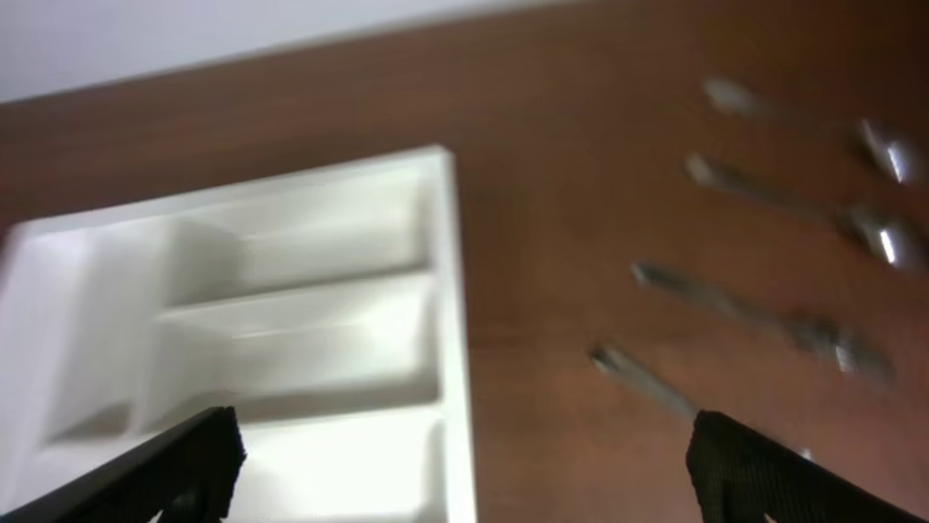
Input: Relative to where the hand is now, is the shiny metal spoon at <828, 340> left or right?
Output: Right.
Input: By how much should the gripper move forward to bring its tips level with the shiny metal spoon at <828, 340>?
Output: 20.8 cm.
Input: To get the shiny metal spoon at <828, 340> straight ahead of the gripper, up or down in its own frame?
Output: Down.
